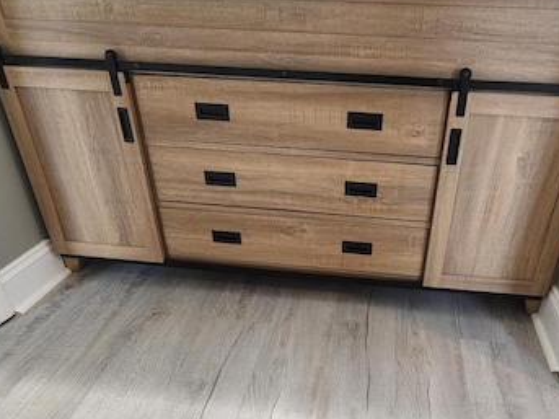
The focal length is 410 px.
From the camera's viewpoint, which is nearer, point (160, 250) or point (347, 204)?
point (347, 204)

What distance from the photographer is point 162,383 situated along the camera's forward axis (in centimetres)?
114

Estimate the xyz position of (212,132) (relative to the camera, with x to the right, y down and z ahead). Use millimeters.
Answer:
(-167, -208, 1173)

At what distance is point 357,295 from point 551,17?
0.96m

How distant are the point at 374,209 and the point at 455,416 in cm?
57

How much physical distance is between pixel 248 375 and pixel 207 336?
20 centimetres

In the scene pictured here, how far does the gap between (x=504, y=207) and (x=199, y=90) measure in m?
0.87

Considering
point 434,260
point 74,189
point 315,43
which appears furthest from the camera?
point 74,189

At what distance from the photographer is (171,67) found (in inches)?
43.6

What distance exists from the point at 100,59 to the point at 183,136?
0.88 feet

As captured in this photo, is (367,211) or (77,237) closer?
(367,211)

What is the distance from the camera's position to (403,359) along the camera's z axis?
1.13 metres

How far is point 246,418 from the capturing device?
1.02 meters

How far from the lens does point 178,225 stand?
4.47 ft

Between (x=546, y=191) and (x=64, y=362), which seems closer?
(x=546, y=191)

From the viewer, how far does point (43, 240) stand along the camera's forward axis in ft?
4.98

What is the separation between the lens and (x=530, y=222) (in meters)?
1.04

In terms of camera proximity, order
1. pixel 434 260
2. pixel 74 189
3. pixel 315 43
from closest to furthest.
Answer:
pixel 315 43 < pixel 434 260 < pixel 74 189

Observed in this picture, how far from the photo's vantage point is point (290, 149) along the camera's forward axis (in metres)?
1.14

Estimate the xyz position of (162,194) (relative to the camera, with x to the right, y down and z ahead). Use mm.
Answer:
(-334, -43, 1316)

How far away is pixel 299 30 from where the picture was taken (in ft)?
3.21

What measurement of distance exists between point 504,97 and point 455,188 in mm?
256

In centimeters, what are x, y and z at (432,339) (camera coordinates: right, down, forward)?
(47, 40, 119)
